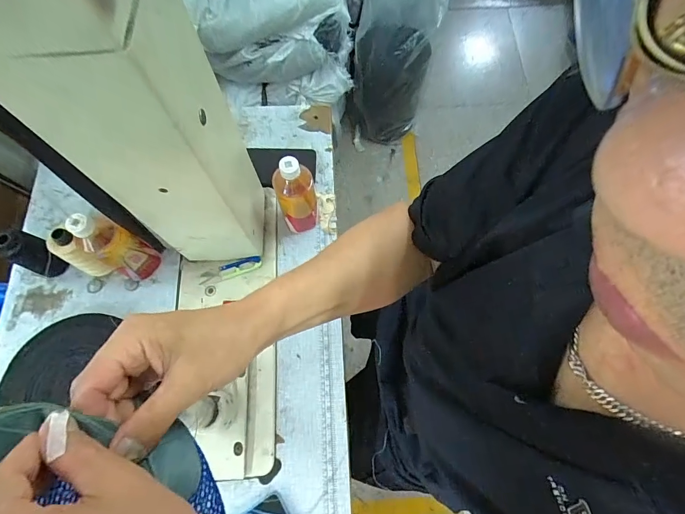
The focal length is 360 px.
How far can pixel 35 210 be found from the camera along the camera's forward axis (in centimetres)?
69.8

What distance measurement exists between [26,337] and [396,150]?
54.79 inches

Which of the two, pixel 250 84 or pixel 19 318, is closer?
pixel 19 318

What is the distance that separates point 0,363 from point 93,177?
446 mm

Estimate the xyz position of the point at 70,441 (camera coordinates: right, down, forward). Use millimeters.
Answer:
(-140, 95, 187)

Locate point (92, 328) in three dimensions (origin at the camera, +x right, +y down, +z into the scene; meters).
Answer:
(-0.423, 0.121, 0.613)

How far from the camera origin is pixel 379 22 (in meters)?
0.995

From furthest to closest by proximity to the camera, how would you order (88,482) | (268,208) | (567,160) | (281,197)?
(268,208) → (281,197) → (567,160) → (88,482)

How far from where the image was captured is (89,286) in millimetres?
662

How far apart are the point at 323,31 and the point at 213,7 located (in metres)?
0.315

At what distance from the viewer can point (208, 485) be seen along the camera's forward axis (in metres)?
0.231

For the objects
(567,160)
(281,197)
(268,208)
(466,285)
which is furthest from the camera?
(268,208)

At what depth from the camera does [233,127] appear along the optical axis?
1.806 feet

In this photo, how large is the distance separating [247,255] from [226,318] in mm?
423

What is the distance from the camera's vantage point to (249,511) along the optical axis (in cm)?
53.8

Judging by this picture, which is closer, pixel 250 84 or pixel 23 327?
pixel 23 327

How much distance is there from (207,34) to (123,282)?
837 mm

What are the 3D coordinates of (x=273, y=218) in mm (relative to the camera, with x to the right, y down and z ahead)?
(-133, -75, 697)

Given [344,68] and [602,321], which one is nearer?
[602,321]

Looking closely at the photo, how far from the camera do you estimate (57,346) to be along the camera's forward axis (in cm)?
58.6

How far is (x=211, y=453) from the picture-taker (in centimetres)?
54.7

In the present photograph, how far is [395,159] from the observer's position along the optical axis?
148.8cm

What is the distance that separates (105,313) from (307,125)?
53.1 centimetres
